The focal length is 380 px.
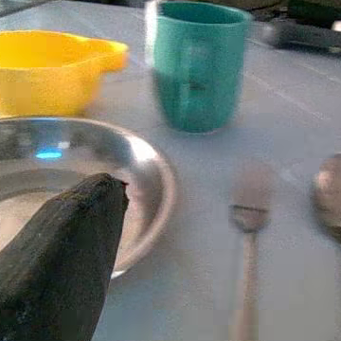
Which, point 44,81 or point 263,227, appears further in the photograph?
point 44,81

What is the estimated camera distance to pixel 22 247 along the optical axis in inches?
2.70

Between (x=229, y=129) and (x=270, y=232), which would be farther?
(x=229, y=129)

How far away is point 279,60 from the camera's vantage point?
51.8 centimetres

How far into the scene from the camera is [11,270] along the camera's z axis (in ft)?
0.21

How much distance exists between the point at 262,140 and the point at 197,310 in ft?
0.59

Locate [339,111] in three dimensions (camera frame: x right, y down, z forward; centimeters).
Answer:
(17.7, -6.3, 38.8)

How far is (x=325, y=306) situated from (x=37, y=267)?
0.16 meters

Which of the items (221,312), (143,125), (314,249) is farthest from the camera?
(143,125)

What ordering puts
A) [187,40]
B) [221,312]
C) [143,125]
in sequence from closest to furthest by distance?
[221,312], [187,40], [143,125]

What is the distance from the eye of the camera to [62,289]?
69mm

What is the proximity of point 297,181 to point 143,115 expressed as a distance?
0.483 feet

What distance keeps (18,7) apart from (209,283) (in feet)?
2.07

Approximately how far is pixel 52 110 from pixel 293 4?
721 mm

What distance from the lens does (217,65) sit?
0.904ft

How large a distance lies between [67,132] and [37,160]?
2.6 centimetres

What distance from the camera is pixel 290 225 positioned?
0.755 feet

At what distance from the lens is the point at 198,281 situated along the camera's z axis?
19.1cm

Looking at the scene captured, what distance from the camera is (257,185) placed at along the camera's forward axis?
26.2cm

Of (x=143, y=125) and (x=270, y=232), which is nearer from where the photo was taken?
(x=270, y=232)

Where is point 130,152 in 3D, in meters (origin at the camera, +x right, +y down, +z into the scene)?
(-0.025, -0.012, 0.246)

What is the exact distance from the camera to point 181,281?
0.627 feet

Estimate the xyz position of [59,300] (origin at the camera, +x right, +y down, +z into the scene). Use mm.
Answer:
(-19, 22, 67)
